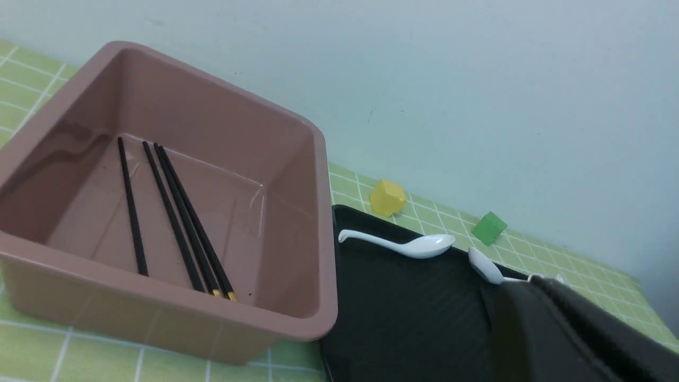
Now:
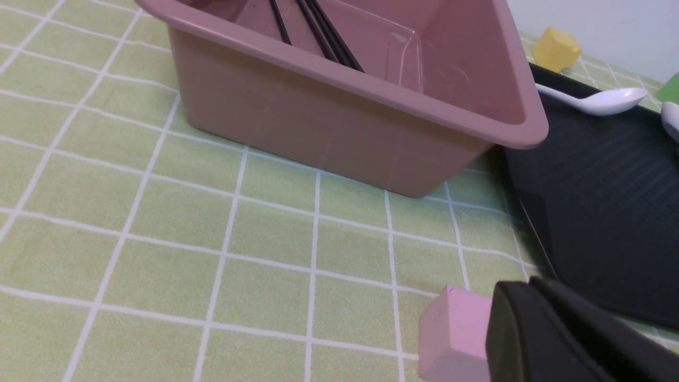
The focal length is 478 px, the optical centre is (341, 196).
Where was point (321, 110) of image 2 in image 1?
[138, 307]
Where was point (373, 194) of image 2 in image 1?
[194, 366]
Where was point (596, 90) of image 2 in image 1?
[417, 234]
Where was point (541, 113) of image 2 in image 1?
[333, 302]
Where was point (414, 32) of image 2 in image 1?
[261, 185]
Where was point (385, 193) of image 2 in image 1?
[207, 363]
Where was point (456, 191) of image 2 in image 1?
[278, 352]
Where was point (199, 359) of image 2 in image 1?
out of view
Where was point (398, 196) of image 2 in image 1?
[220, 365]
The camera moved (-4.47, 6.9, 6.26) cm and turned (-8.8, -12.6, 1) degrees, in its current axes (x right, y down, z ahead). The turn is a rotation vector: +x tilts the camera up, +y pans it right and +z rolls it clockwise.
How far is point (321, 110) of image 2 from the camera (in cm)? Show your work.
Match in image 1: (138, 307)
Lens distortion: small
Without the rotation = (138, 307) rotated by (8.8, 12.6, -1) degrees = (258, 229)
Shift in y = 229 − 110 = 119 px
Pixels from centre = 229 − 196 = 33 px
Depth = (focal length × move down − pixels from centre × move ahead) / shift = (478 × 6.9 − 33 × 6.26) / 119 = (3298.2 − 206.58) / 119 = 3091.62 / 119 = 26.0 cm
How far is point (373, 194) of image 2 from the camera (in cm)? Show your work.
Match in image 1: (194, 366)
Lens distortion: small
Without the rotation = (194, 366) rotated by (8.8, 12.6, -1) degrees = (309, 283)
Shift in y = 283 − 194 = 89 px
Pixels from centre = 283 − 196 = 87 px
Depth = (focal length × move down − pixels from centre × move ahead) / shift = (478 × 6.9 − 87 × 6.26) / 89 = (3298.2 − 544.62) / 89 = 2753.58 / 89 = 30.9 cm
